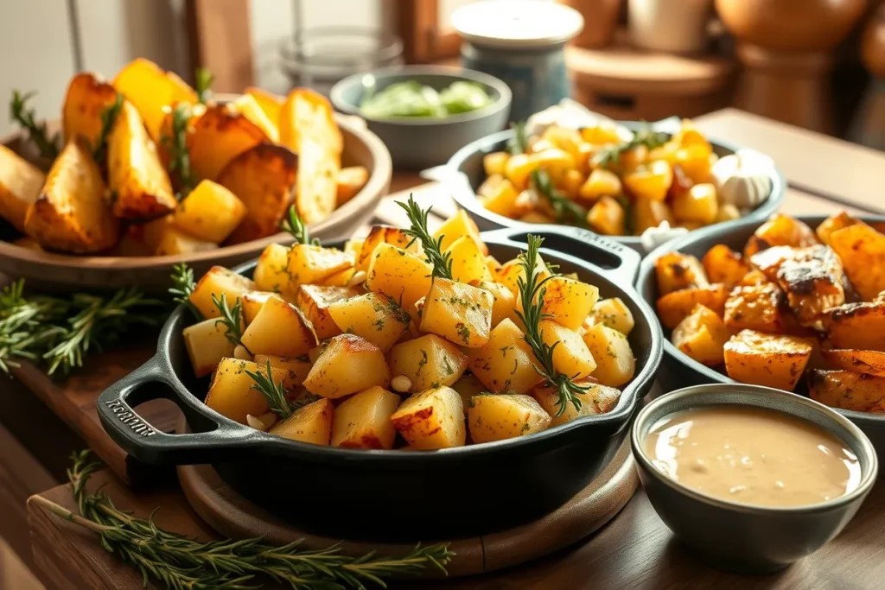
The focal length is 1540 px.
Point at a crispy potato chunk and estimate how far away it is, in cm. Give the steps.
Pixel: (767, 359)
Endpoints: (725, 355), (807, 362)
Span in pixels = √((807 − 725)² + (362 − 355)²) = 82 px
Actual span ≈ 4.4 cm
Depth = focal length × actual span / span in pixels = 1540 × 4.4 / 82 = 82.6 cm
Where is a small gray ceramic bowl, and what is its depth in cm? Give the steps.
Pixel: (744, 521)
Endpoints: (636, 461), (856, 510)
Span in pixels = √((856 − 636)² + (510 − 461)²) = 225 px
Actual span ≈ 10.6 cm
Depth = focal length × actual span / span in pixels = 1540 × 10.6 / 225 = 72.6 cm
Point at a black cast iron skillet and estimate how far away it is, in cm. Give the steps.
Pixel: (399, 473)
Endpoints: (130, 451), (647, 390)
Span in pixels = √((647 − 130)² + (451 − 390)²) = 521 px
Actual span ≈ 25.0 cm
Depth = focal length × actual span / span in pixels = 1540 × 25.0 / 521 = 73.9 cm
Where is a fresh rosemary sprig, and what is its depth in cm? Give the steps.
Pixel: (533, 329)
Endpoints: (526, 237), (563, 410)
Span in pixels = √((563 − 526)² + (410 − 237)²) = 177 px
Actual span ≈ 8.9 cm
Depth = focal length × actual span / span in pixels = 1540 × 8.9 / 177 = 77.4 cm
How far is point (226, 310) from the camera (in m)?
0.821
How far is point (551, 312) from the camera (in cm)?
80.4
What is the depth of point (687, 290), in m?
0.901
